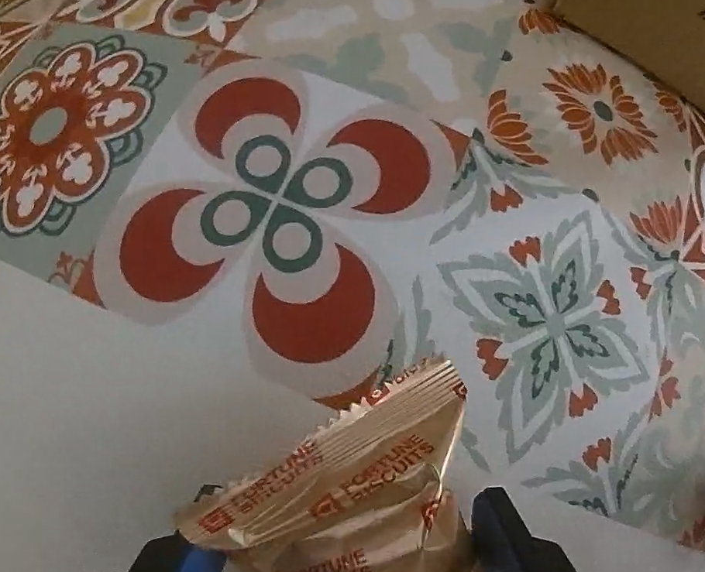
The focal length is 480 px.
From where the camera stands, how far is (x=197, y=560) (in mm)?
82

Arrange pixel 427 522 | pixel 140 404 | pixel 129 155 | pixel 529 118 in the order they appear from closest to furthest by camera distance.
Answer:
pixel 427 522 → pixel 140 404 → pixel 129 155 → pixel 529 118

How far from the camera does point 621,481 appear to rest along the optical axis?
12.8 cm

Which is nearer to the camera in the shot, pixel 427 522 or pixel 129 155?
pixel 427 522

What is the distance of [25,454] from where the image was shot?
11.1 centimetres

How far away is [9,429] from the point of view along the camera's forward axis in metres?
0.112

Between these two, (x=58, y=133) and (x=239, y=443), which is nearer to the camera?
(x=239, y=443)

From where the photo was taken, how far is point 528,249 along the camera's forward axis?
14.5 centimetres

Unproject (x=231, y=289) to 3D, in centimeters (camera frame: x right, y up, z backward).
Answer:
(-3.4, 0.0, -13.1)

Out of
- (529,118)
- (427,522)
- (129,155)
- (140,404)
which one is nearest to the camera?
(427,522)

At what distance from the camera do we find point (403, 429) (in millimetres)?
98

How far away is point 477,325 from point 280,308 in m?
0.057

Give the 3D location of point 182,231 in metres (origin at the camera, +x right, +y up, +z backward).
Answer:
(-0.050, 0.018, -0.134)

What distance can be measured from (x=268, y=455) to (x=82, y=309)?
70 mm

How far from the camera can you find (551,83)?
169mm

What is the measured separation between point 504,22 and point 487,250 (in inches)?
4.40

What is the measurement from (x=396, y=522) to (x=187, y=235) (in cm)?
9.7

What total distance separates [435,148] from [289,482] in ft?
0.370

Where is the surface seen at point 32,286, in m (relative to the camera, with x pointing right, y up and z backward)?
(-0.099, 0.004, -0.125)

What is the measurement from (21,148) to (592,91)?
221mm

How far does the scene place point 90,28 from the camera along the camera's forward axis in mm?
155

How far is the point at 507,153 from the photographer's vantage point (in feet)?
0.508
